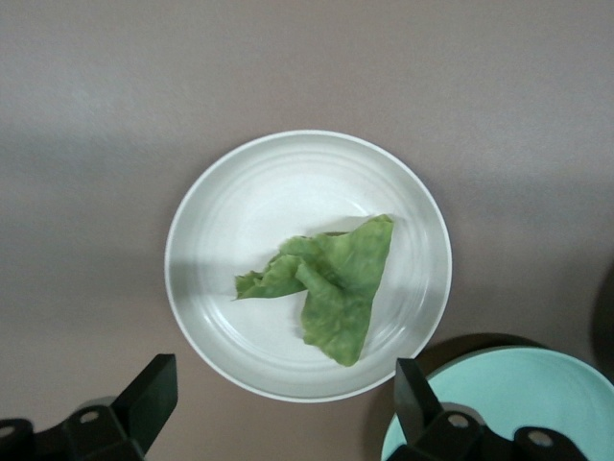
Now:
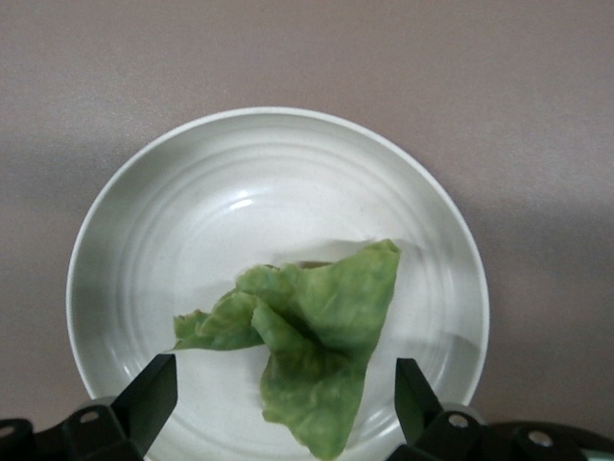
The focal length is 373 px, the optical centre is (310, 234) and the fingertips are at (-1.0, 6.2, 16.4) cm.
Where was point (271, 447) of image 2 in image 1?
[308, 362]
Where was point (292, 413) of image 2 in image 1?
[322, 336]
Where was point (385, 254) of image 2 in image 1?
[383, 224]
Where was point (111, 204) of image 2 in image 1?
[192, 201]
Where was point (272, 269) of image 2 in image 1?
[306, 238]
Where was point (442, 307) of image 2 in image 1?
[421, 259]
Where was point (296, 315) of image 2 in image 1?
[323, 268]
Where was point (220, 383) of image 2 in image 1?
[268, 322]
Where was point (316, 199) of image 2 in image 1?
[333, 188]
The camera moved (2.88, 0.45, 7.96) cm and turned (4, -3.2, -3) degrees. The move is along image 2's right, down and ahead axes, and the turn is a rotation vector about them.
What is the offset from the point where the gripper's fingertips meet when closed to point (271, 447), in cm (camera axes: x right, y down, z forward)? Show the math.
In image 1: (308, 362)
Lens distortion: small
With the camera's turn undone = (308, 362) rotated by (-4, 3.2, 3) degrees = (321, 392)
Shift in y = 392 - 447 = -55 px
Pixels from centre = 392 - 234 = 158 px
Depth = (focal length * move down - pixels from centre * move ahead) / shift = (373 * 0.45 - 158 * 7.96) / (-55) = (167.85 - 1257.68) / (-55) = -1089.83 / (-55) = 19.8 cm
Right of the camera = (x - centre x) * depth / focal length = (271 - 310) * 19.8 / 373 = -2.1 cm
Down from the camera = (y - centre y) * depth / focal length = (447 - 234) * 19.8 / 373 = 11.3 cm
From the fingertips = (right, down, depth) - fingertips = (-2.1, 11.3, 19.8) - (-1.0, 6.2, 16.4) = (-1.1, 5.1, 3.4) cm
If I closed now, would that point be between the fingertips? no
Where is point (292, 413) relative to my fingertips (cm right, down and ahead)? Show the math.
In image 1: (322, 336)
Lens distortion: small
With the camera's turn undone = (322, 336) rotated by (-4, 3.2, 3) degrees = (337, 366)
Shift in y = 366 - 413 = -47 px
Pixels from centre = 366 - 234 = 132 px
Depth = (focal length * move down - pixels from centre * move ahead) / shift = (373 * 0.45 - 132 * 7.96) / (-47) = (167.85 - 1050.72) / (-47) = -882.87 / (-47) = 18.8 cm
Right of the camera = (x - centre x) * depth / focal length = (292 - 310) * 18.8 / 373 = -0.9 cm
Down from the camera = (y - centre y) * depth / focal length = (413 - 234) * 18.8 / 373 = 9.0 cm
From the fingertips = (right, down, depth) - fingertips = (-0.9, 9.0, 18.8) - (-1.0, 6.2, 16.4) = (0.1, 2.8, 2.4) cm
If I closed now, would that point be between the fingertips? no
